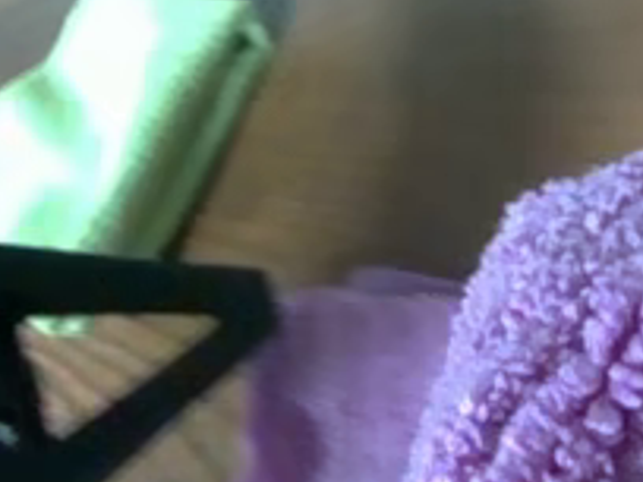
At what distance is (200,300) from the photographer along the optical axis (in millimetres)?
245

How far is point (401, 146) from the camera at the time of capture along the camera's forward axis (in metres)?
0.321

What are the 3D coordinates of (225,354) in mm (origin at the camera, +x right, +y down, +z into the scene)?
(-21, 26, 244)

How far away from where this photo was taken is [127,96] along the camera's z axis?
419mm

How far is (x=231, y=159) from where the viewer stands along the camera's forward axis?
409 millimetres

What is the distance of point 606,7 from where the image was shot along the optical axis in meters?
0.266

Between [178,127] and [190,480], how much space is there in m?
0.132

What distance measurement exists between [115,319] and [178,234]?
5.1 cm

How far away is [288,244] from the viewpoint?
1.171 ft

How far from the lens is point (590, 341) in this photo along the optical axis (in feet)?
0.260

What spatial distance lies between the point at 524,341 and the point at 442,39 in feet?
0.820

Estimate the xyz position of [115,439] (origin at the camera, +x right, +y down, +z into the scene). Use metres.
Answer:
(-0.043, 0.043, 0.229)

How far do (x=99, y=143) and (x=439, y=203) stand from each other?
0.178 m

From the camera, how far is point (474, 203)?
0.935 feet

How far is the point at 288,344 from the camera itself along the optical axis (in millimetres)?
293

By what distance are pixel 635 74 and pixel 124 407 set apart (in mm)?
146

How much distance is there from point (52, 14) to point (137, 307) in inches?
17.51

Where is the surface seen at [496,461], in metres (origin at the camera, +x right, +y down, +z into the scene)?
(0.014, 0.017, 0.077)
